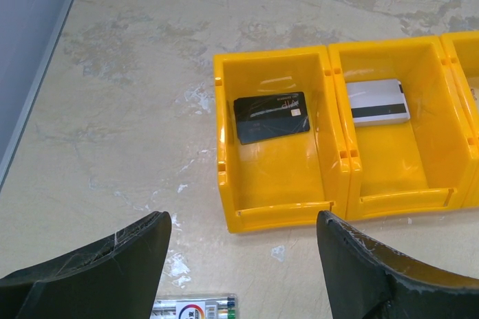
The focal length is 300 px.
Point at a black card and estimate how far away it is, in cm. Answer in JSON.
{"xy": [272, 115], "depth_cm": 36.5}
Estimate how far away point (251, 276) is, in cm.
31.6
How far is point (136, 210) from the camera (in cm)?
33.9
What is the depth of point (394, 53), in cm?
31.5
